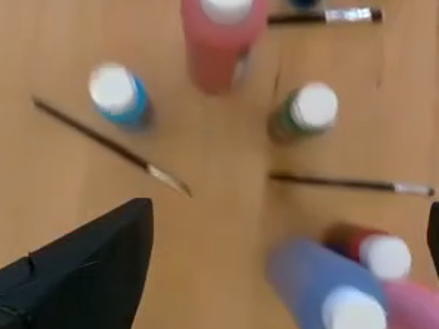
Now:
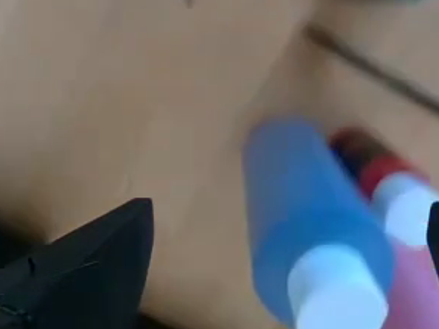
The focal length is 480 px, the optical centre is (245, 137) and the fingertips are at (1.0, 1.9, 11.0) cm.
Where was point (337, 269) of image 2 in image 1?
[346, 299]
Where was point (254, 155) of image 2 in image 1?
[276, 274]
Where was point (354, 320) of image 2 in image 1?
[367, 319]
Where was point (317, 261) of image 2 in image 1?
[332, 300]
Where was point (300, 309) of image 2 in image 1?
[333, 328]
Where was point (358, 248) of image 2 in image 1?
[356, 286]
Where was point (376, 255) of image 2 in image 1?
[369, 288]
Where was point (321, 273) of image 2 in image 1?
[337, 305]
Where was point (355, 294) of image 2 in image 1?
[362, 306]
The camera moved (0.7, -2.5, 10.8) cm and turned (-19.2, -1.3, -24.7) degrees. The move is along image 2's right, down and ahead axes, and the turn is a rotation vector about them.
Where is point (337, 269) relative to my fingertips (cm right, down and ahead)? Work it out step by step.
Same point in image 1: (346, 299)
Lens distortion: small
Without the rotation = (346, 299) rotated by (19.2, 1.3, 24.7) degrees = (311, 165)
Parallax in y = 165 - 269 = -104 px
Pixels from centre = 165 - 137 = 28 px
Depth = (focal length × move down - pixels from centre × move ahead) / parallax = (480 × (-2.5) - 28 × 10.8) / (-104) = (-1200 - 302.4) / (-104) = -1502.4 / (-104) = 14.4 cm
Right of the camera = (x - centre x) × depth / focal length = (337 - 245) × 14.4 / 480 = 2.8 cm
Down from the camera = (y - centre y) × depth / focal length = (269 - 137) × 14.4 / 480 = 4.0 cm
Offset = (right, down, depth) - fingertips = (2.8, 4.0, 14.4) - (1.0, 1.9, 11.0) = (1.8, 2.1, 3.4) cm
Is that point where the fingertips would close? no
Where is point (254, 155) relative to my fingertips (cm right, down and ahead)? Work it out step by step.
Same point in image 1: (276, 274)
Lens distortion: small
Without the rotation = (276, 274) rotated by (19.2, 1.3, 24.7) degrees = (261, 117)
Parallax in y = 117 - 155 = -38 px
Pixels from centre = 117 - 137 = -20 px
Depth = (focal length × move down - pixels from centre × move ahead) / parallax = (480 × (-2.5) - (-20) × 10.8) / (-38) = (-1200 - (-216)) / (-38) = -984 / (-38) = 25.9 cm
Right of the camera = (x - centre x) × depth / focal length = (254 - 245) × 25.9 / 480 = 0.5 cm
Down from the camera = (y - centre y) × depth / focal length = (155 - 137) × 25.9 / 480 = 1.0 cm
Offset = (right, down, depth) - fingertips = (0.5, 1.0, 25.9) - (1.0, 1.9, 11.0) = (-0.5, -0.9, 14.9) cm
Is that point where the fingertips would close? no
